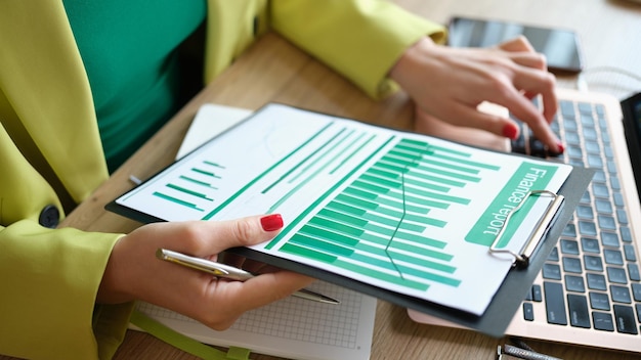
longest side of the pen clip at (190, 264): 5.0 centimeters.
the pen clip at (190, 264) grip opening: 0.4 centimeters.
larger in reality the clipboard at (466, 319) or the silver pen at (229, 271): The clipboard.
length of the white document page at (362, 199): 29.9 centimeters.
